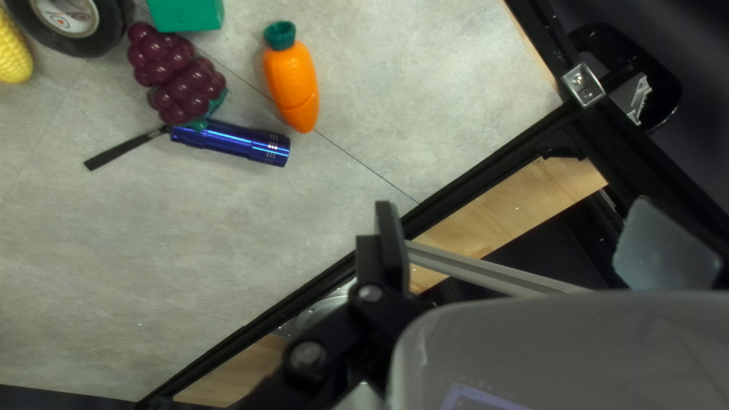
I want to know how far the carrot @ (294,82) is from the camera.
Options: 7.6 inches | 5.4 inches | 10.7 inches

10.7 inches

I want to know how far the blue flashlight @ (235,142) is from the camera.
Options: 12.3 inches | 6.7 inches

12.3 inches

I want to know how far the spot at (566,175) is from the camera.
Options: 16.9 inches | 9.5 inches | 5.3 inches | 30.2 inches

16.9 inches

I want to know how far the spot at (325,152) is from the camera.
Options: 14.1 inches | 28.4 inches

14.1 inches

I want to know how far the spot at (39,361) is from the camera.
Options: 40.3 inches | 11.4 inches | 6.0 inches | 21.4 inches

21.4 inches

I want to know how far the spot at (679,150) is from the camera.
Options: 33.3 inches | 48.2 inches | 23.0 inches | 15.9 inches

15.9 inches

